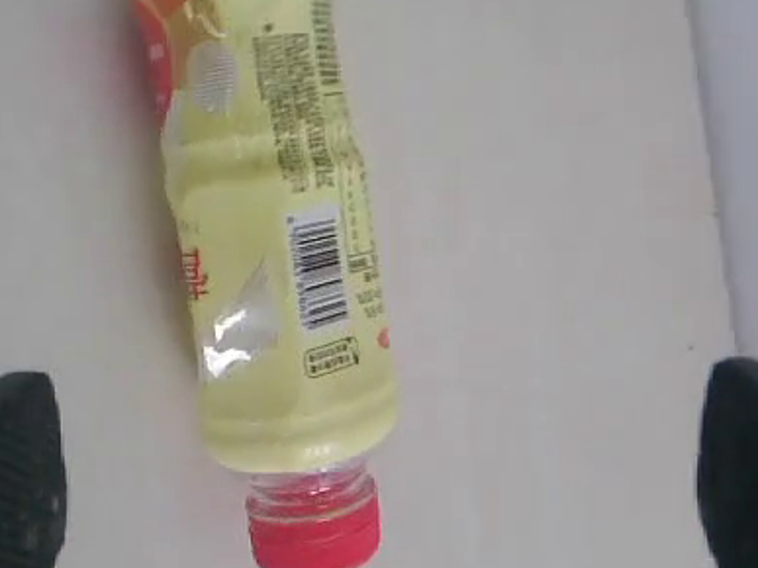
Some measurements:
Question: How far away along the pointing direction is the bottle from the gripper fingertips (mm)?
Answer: 147 mm or so.

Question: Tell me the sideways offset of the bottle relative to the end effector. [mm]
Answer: About 29 mm to the left, I think.

